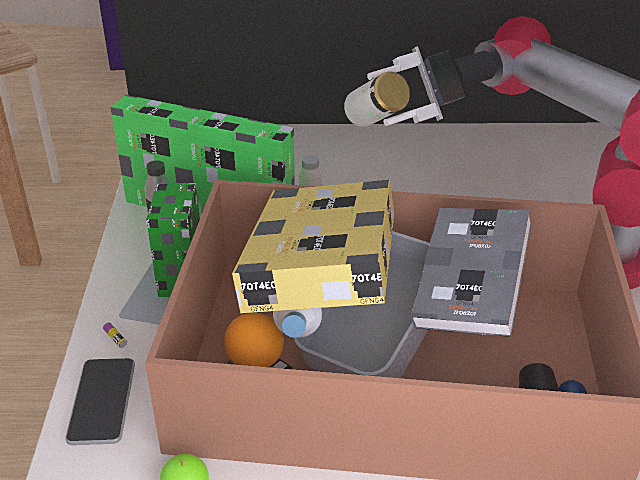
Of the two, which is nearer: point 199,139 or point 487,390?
point 487,390

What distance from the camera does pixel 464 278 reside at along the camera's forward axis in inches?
42.98

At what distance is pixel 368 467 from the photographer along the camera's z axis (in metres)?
1.035

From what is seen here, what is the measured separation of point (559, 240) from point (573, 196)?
31.7 cm

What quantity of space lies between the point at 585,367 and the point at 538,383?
0.478 feet

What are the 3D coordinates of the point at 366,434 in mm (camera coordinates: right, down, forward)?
(57, 239, 996)

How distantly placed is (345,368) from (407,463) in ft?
0.485

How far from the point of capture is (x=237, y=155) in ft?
4.477

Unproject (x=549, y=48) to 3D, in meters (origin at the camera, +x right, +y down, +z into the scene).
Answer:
(0.396, -0.330, 1.397)

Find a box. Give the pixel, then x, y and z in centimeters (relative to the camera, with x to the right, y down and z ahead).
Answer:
(318,249), at (-0.2, 1.2, 102.2)

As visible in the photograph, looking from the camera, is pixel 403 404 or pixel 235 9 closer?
pixel 403 404

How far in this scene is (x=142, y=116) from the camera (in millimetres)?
1390

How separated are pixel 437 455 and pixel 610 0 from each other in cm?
105.5

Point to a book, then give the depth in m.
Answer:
(473,271), 1.094 m

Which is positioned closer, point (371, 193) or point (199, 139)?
point (371, 193)

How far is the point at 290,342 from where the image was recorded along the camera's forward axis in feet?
4.022

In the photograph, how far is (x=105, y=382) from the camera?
115.3cm

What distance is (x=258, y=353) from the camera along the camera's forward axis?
1.095 m

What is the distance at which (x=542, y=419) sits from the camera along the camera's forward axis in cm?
94.7
